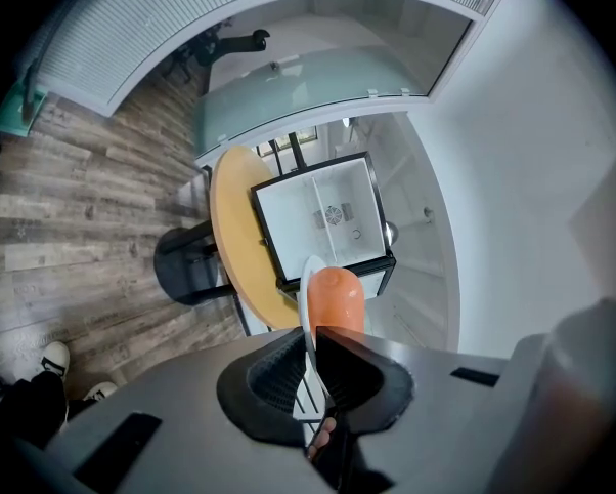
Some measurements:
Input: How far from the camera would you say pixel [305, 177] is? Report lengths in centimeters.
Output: 55.5 cm
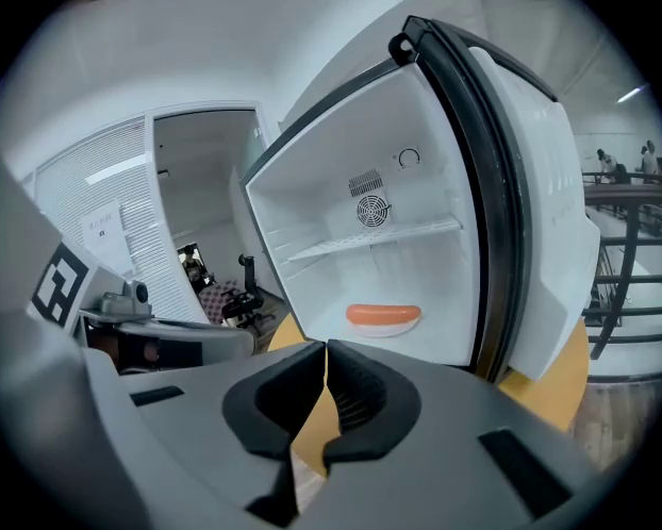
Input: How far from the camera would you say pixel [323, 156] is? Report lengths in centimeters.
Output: 29.0 cm
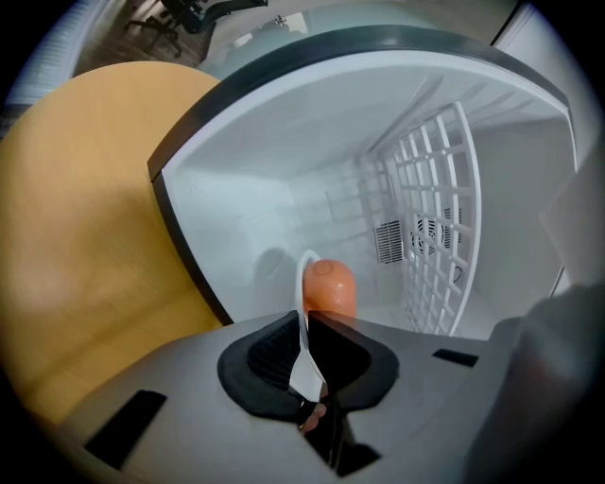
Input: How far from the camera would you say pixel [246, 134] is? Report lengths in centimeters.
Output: 7.3 cm
